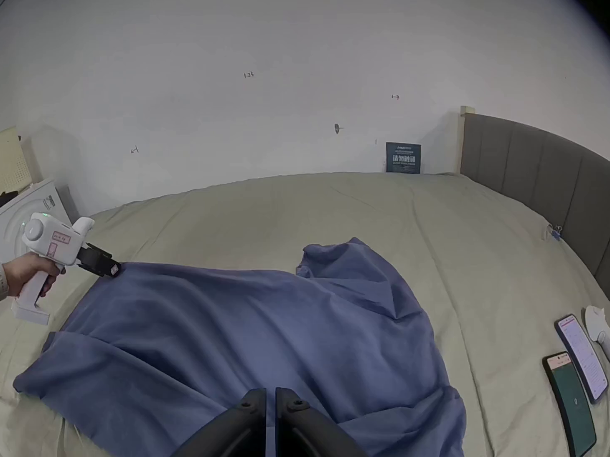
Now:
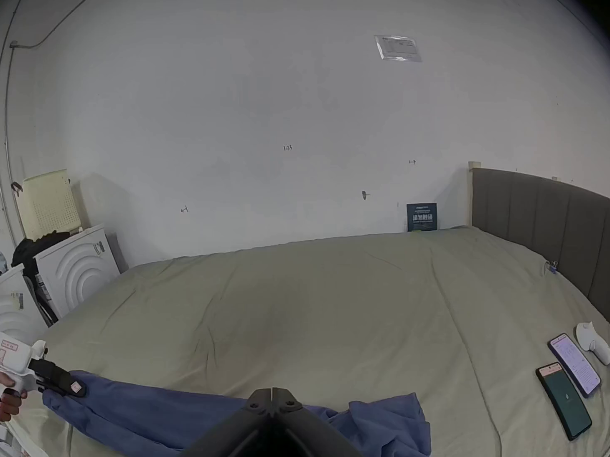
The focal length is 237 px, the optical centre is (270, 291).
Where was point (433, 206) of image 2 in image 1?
[417, 148]
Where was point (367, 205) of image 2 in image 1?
[341, 141]
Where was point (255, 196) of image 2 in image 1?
[211, 129]
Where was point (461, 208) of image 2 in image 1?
[449, 153]
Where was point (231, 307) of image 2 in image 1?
[162, 253]
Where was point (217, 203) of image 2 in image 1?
[170, 140]
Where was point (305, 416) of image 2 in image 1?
on the gripper
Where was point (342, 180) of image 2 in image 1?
[312, 111]
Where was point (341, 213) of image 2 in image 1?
[310, 148]
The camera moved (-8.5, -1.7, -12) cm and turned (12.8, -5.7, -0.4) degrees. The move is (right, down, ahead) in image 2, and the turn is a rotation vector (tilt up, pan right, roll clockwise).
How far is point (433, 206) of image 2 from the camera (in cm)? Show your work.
Match in image 1: (417, 148)
Lens distortion: too large to triangulate
Estimated depth ≈ 98.5 cm
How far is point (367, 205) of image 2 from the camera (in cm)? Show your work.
Match in image 1: (341, 141)
Lens distortion: too large to triangulate
Estimated depth ≈ 107.0 cm
